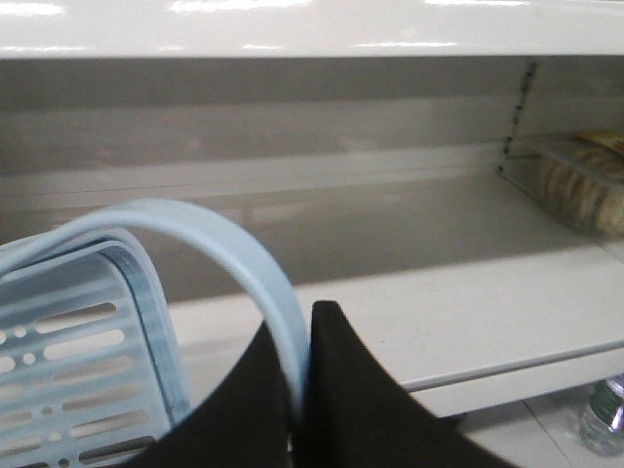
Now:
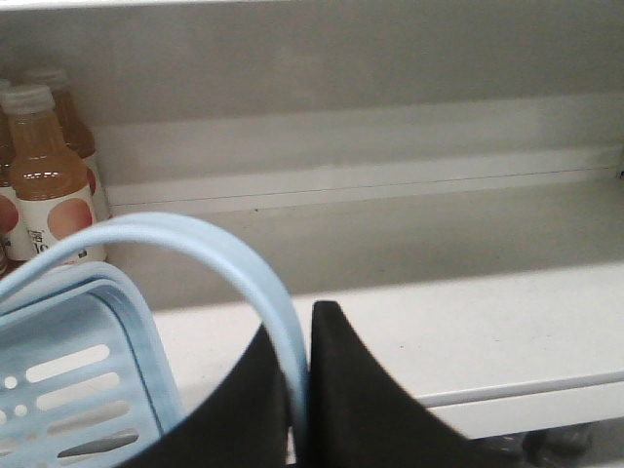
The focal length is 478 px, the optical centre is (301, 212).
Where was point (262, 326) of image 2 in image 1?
on the gripper
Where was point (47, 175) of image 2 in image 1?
out of view
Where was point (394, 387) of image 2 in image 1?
on the gripper
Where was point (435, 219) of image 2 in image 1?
[335, 214]
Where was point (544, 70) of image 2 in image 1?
[438, 75]
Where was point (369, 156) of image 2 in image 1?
[273, 150]
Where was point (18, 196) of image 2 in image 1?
out of view
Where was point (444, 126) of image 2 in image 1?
[346, 123]
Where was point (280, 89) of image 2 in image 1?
[182, 80]
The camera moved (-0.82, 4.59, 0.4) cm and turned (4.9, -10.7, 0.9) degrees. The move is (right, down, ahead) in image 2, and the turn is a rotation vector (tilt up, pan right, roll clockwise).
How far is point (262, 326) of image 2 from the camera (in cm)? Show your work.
In image 1: it moves with the camera, so can't triangulate
Depth ~ 10.2 cm
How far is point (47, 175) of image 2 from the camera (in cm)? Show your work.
In image 1: out of view, so can't triangulate
Depth ~ 43.1 cm
